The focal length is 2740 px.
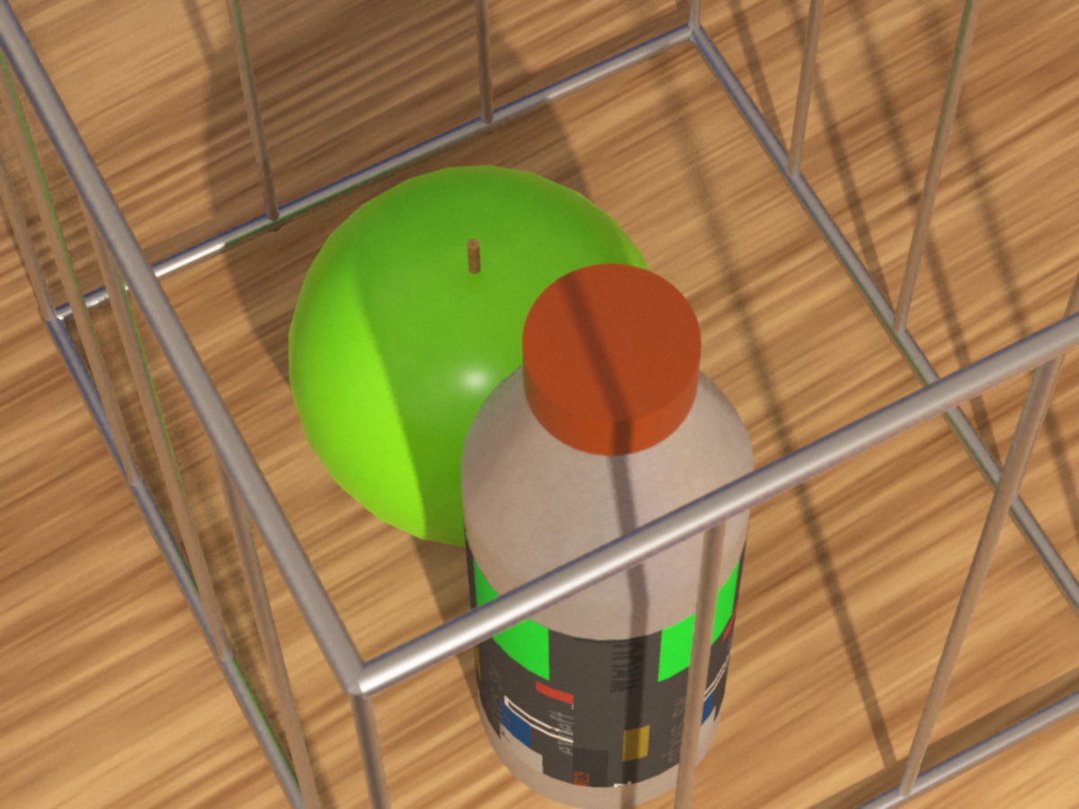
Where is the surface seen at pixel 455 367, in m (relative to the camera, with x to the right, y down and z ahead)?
(-0.017, -0.008, 0.558)

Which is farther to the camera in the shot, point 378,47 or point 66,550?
point 378,47

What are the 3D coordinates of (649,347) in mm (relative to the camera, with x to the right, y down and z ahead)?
(18, -10, 457)

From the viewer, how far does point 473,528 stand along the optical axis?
498 millimetres

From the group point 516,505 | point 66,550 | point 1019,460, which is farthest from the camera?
point 66,550

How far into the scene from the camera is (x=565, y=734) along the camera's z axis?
0.553 m

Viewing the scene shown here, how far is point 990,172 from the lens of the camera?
2.176ft

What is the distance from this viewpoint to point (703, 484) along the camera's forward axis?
0.482 metres

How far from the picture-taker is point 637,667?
51.8 centimetres

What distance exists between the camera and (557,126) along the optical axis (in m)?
0.670

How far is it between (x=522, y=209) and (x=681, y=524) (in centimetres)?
19.4

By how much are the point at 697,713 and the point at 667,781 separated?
0.126 m

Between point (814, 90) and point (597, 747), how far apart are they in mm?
197

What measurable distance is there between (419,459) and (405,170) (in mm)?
119

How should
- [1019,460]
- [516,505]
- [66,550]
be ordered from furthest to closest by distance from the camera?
1. [66,550]
2. [516,505]
3. [1019,460]

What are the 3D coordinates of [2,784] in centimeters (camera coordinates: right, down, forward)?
(-11.7, 8.3, 59.5)

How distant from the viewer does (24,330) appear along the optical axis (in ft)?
2.119

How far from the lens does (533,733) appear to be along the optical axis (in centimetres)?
56.1

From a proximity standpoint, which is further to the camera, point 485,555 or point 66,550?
point 66,550

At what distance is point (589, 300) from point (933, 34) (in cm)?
25.0

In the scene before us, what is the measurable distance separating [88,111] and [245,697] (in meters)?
0.162

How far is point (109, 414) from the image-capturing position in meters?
0.589

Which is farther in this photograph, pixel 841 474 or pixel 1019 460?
pixel 841 474
